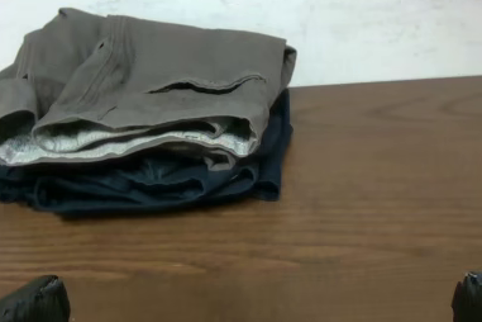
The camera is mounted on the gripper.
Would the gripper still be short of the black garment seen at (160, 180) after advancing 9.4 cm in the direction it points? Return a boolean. True
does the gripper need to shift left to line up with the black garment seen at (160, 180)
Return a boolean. True
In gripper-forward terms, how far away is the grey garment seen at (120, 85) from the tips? Approx. 33.5 cm.
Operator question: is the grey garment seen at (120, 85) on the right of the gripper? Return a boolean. False
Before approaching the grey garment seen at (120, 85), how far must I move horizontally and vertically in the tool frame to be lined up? Left 14.5 cm, then down 5.3 cm.
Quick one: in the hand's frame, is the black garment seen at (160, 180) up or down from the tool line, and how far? Down 10.5 cm.
